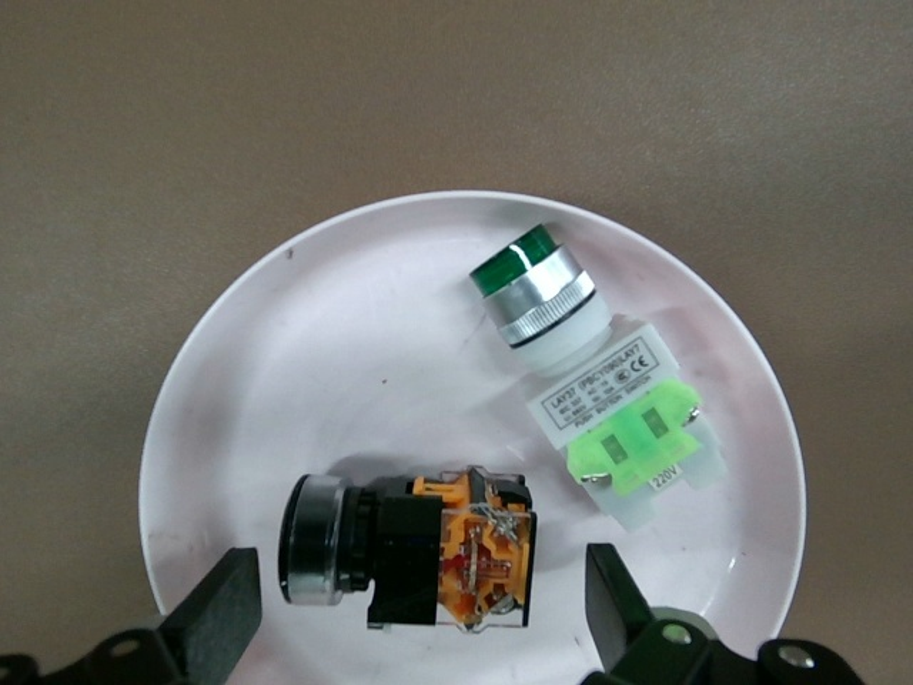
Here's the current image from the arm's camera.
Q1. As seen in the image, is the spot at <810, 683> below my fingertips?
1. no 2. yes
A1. 2. yes

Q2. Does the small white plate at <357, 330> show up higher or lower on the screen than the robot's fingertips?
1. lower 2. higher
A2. 2. higher

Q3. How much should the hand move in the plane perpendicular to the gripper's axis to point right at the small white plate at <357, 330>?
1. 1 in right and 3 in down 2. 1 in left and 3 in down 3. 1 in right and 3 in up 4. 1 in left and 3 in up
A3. 4. 1 in left and 3 in up

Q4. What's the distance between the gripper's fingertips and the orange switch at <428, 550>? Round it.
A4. 1 in.

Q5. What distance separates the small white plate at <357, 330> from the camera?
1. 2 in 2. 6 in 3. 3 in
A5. 2. 6 in

